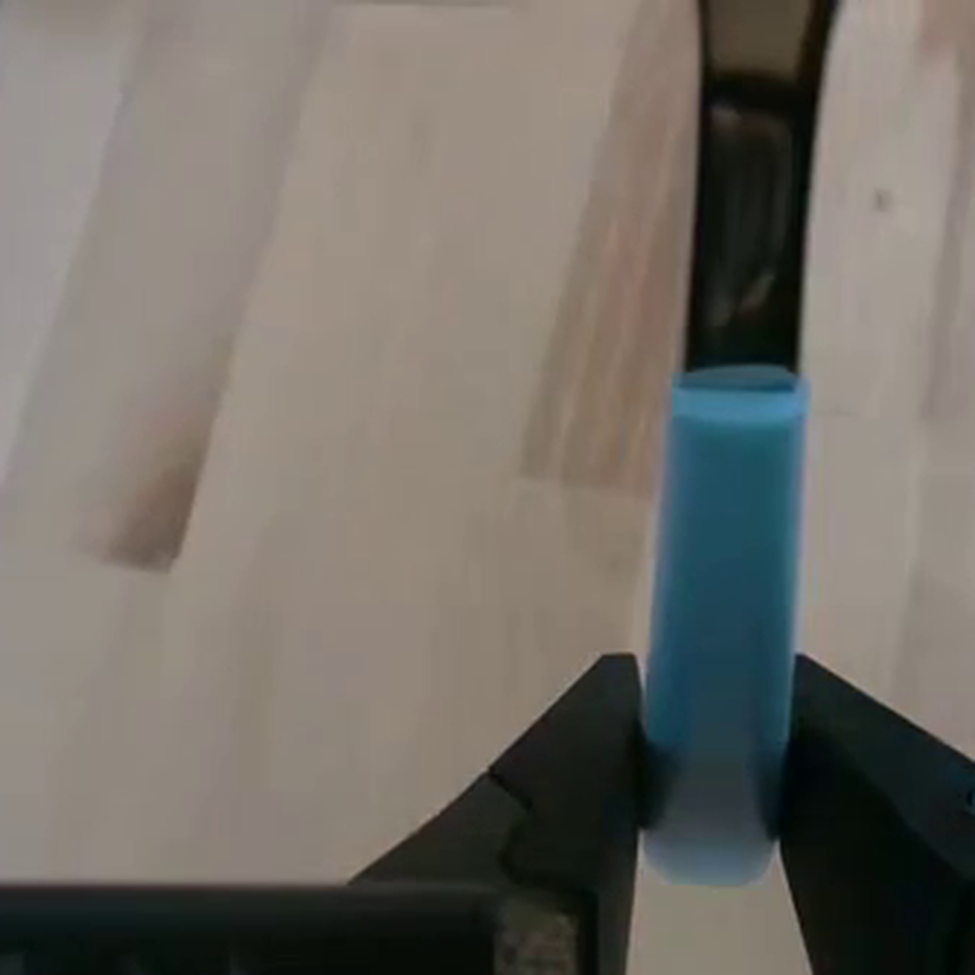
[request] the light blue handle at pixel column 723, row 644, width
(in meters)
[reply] Roughly 0.011 m.
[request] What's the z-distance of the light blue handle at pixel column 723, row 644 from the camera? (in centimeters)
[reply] Depth: 7.8 cm.
